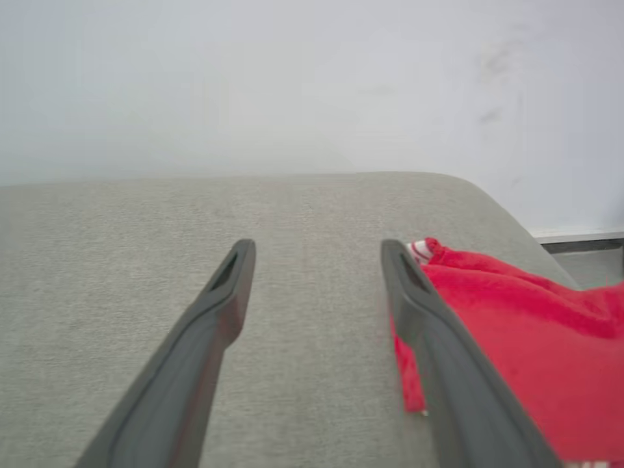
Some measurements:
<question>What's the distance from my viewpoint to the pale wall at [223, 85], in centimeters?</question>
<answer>Depth: 49.7 cm.</answer>
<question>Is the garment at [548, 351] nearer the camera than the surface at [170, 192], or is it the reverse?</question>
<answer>That's the garment at [548, 351].</answer>
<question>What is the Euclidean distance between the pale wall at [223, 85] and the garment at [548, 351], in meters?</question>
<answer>0.519 m</answer>
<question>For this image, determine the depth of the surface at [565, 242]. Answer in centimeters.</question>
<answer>Roughly 75.6 cm.</answer>
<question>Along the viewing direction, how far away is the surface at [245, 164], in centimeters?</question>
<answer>58.1 cm.</answer>
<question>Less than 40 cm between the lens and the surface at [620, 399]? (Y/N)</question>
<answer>Y.</answer>
